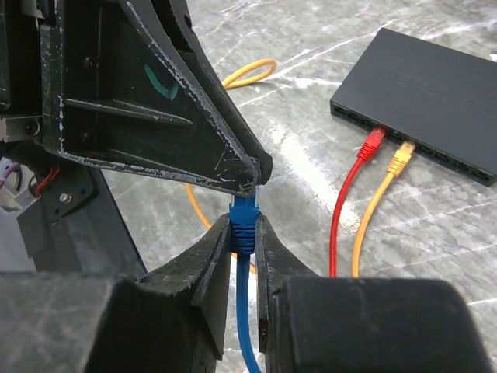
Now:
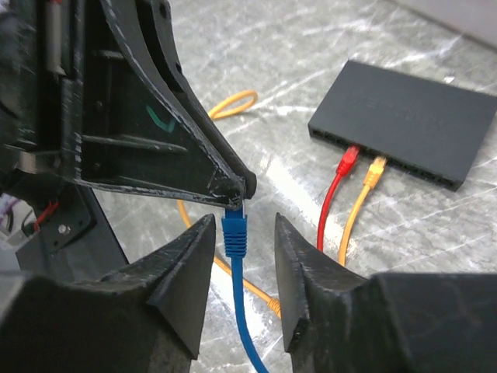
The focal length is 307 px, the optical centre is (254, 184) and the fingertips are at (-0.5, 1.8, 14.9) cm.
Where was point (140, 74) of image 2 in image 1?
[137, 24]
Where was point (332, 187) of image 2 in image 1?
[352, 172]
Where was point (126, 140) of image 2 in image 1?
[119, 107]
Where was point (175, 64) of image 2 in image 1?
[183, 16]
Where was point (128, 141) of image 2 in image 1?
[121, 109]
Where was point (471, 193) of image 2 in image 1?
out of view
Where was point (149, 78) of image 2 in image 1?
[148, 29]
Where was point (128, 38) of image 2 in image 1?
out of view
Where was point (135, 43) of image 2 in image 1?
out of view
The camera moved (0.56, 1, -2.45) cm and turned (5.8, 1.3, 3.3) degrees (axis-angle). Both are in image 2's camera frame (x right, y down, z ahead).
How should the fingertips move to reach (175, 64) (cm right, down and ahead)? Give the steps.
Match in image 1: (183, 16)
Lens distortion: small
Without the rotation = (183, 16) rotated by (-5.8, -1.3, -3.3) degrees = (171, 58)
Parallax in y = 58 − 64 = -6 px, too small to triangulate
Depth by eye ≈ 16.8 cm
Right of the camera = (x − centre x) × depth ÷ focal length = (175 − 254) × 16.8 ÷ 307 = -4.3 cm
Down from the camera = (y − centre y) × depth ÷ focal length = (64 − 184) × 16.8 ÷ 307 = -6.6 cm
From the fingertips = (right, down, depth) − fingertips = (-4.3, -6.6, 16.8) − (-0.5, 1.8, 14.9) = (-3.8, -8.4, 1.9) cm
Between the fingers? no
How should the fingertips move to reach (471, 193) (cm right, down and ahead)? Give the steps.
Match in image 1: out of view, so can't triangulate
Depth by eye ≈ 28.6 cm
Right of the camera ≈ 20.6 cm
Down from the camera ≈ 0.8 cm
From the fingertips = (right, down, depth) − fingertips = (20.6, 0.8, 28.6) − (-0.5, 1.8, 14.9) = (21.1, -1.0, 13.7) cm
Between the fingers? no
